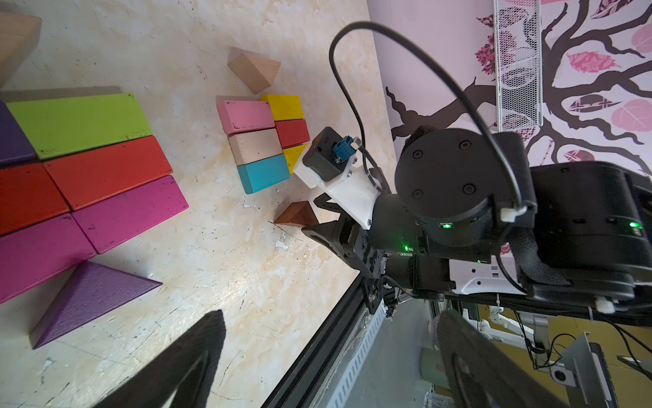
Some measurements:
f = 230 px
the purple triangle at column 88, row 300 range from camera: 12.8 cm.
the tan triangle at column 255, row 70 depth (from camera): 24.8 cm.
the purple triangle at column 88, row 300 → the tan triangle at column 255, row 70 length: 22.5 cm.
the spot at pixel column 393, row 151/the spot at pixel column 442, row 236 closer to camera: The spot at pixel column 442, row 236.
the spot at pixel column 144, row 321 depth estimate: 17.0 cm.
